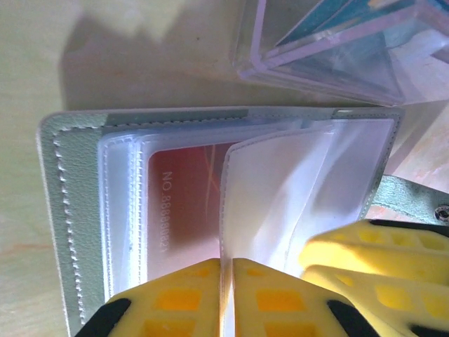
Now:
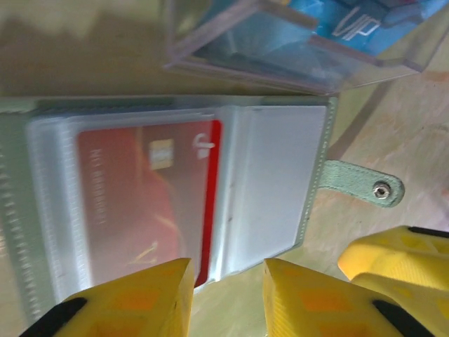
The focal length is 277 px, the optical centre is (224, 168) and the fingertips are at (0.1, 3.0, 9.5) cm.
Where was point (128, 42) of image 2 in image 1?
[206, 46]
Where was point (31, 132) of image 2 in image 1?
[103, 151]
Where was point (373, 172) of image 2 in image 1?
[433, 191]
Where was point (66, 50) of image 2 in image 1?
[141, 56]
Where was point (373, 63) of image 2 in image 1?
out of view
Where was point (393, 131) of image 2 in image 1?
[447, 143]
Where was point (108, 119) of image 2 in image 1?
[184, 137]
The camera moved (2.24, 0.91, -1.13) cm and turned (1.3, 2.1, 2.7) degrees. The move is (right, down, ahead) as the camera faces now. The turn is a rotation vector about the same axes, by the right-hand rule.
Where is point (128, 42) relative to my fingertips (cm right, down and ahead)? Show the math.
Same point in image 1: (206, 46)
Lens distortion: small
With the camera's turn undone = (206, 46) rotated by (-1.3, -2.1, -2.7) degrees = (190, 54)
Parallax in x = 190 - 128 = 62 px
Pixels from centre = 190 - 224 = -34 px
Depth = (focal length × move right - pixels from centre × move ahead) / parallax = (277 × 2.24 - (-34) × (-1.13)) / 62 = (620.48 - 38.42) / 62 = 582.06 / 62 = 9.4 cm
Right of the camera = (x - centre x) × depth / focal length = (128 - 224) × 9.4 / 277 = -3.3 cm
Down from the camera = (y - centre y) × depth / focal length = (42 - 168) × 9.4 / 277 = -4.3 cm
From the fingertips = (right, down, depth) - fingertips = (-3.3, -4.3, 9.4) - (0.1, 3.0, 9.5) = (-3.4, -7.3, -0.1) cm
Between the fingers? no
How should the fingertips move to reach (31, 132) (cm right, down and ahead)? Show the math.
Same point in image 1: (103, 151)
Lens distortion: small
With the camera's turn undone = (103, 151) rotated by (-1.3, -2.1, -2.7) degrees = (90, 163)
Parallax in x = 90 - 31 = 59 px
Pixels from centre = 90 - 224 = -134 px
Depth = (focal length × move right - pixels from centre × move ahead) / parallax = (277 × 2.24 - (-134) × (-1.13)) / 59 = (620.48 - 151.42) / 59 = 469.06 / 59 = 8.0 cm
Right of the camera = (x - centre x) × depth / focal length = (31 - 224) × 8.0 / 277 = -5.6 cm
Down from the camera = (y - centre y) × depth / focal length = (132 - 168) × 8.0 / 277 = -1.0 cm
From the fingertips = (right, down, depth) - fingertips = (-5.6, -1.0, 8.0) - (0.1, 3.0, 9.5) = (-5.7, -4.0, -1.5) cm
Between the fingers? no
